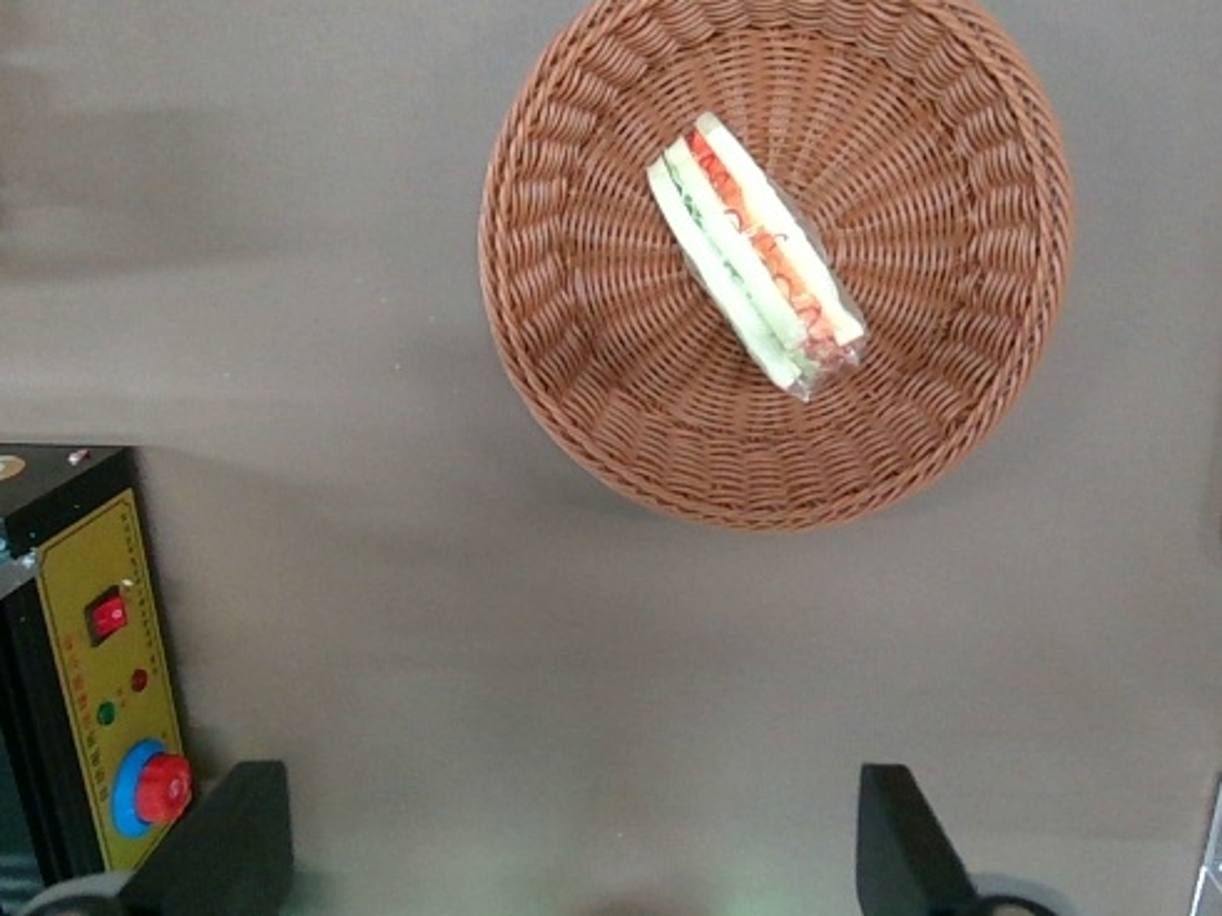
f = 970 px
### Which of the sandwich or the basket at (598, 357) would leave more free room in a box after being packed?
the sandwich

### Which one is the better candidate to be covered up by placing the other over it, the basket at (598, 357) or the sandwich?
the sandwich

